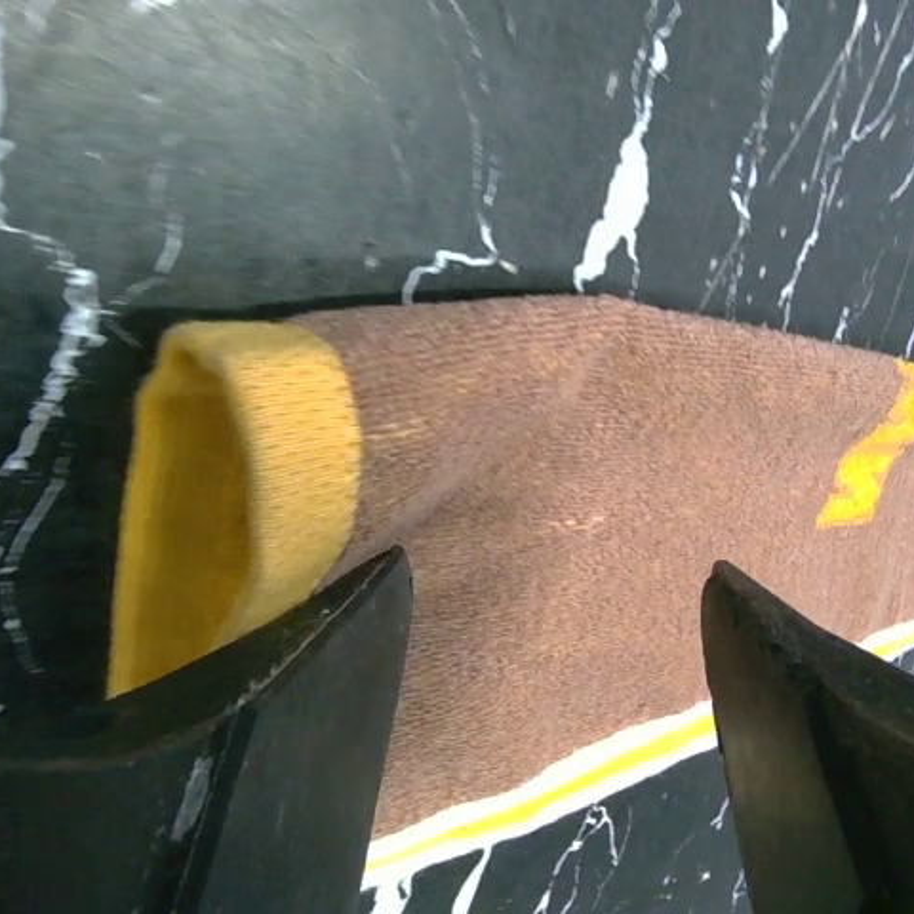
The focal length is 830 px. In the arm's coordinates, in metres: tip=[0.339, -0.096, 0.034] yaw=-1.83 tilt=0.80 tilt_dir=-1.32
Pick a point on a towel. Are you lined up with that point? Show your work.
Towel: pixel (581, 442)
Where the gripper would land if lowered vertically: (500, 536)
Gap right in the image: about 0.020 m
Gap up in the image: about 0.013 m
Image right, in the arm's axes = (cos(yaw), sin(yaw)) = (cos(-1.83), sin(-1.83)) = (-0.256, -0.967)
Image up, in the arm's axes = (-sin(yaw), cos(yaw)) = (0.967, -0.256)
Move = gap right * image right + gap up * image up = 0.020 * (-0.256, -0.967) + 0.013 * (0.967, -0.256) = (0.007, -0.023) m
New position = tip + move = (0.339, -0.096) + (0.007, -0.023) = (0.346, -0.119) m
Length of the move = sqrt(0.007^2 + (-0.023)^2) = 0.024 m
Lined up (within 0.02 m)? 0.024 >= 0.02, so no
